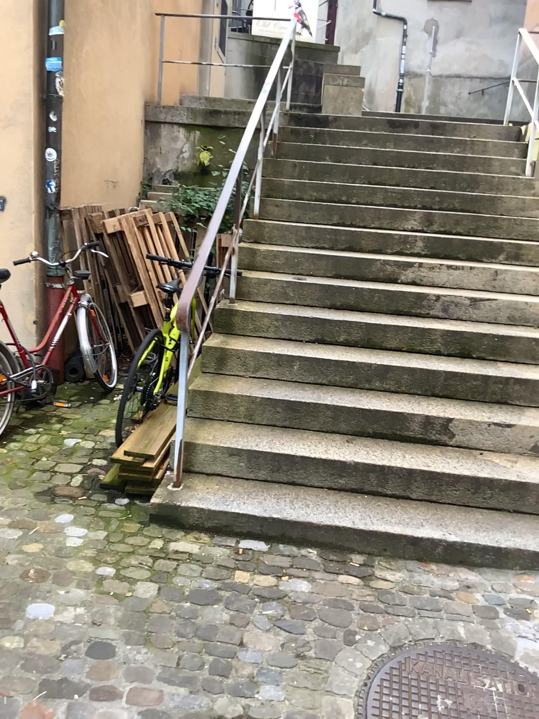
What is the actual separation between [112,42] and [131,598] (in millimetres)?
4415

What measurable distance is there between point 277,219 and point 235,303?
3.81 ft

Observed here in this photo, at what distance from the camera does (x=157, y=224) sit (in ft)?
14.9

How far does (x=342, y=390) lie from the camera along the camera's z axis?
335 cm

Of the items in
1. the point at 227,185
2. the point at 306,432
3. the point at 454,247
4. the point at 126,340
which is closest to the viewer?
the point at 306,432

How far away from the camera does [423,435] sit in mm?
3131

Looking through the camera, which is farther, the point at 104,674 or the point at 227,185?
the point at 227,185

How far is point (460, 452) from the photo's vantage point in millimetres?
3018

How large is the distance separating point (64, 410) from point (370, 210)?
2.81 m

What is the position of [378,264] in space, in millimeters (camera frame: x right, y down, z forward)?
(794, -629, 4285)

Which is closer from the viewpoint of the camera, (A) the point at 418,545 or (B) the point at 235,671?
(B) the point at 235,671

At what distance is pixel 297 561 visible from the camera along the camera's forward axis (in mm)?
2512

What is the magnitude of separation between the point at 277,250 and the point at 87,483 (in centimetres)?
221

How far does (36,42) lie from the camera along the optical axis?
3.71m

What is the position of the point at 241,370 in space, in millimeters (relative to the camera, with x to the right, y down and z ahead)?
(-156, 110, 3441)

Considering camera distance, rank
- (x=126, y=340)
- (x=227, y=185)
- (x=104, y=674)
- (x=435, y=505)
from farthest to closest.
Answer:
(x=126, y=340), (x=227, y=185), (x=435, y=505), (x=104, y=674)

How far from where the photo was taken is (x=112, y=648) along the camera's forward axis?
6.46ft

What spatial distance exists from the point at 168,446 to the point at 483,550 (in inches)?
59.2

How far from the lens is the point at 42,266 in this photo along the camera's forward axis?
4.04 m

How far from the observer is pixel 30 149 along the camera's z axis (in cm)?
388

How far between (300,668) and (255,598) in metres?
0.36

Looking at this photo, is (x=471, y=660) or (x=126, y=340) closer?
(x=471, y=660)

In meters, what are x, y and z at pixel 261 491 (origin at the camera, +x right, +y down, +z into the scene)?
(-0.04, 0.67, 2.86)
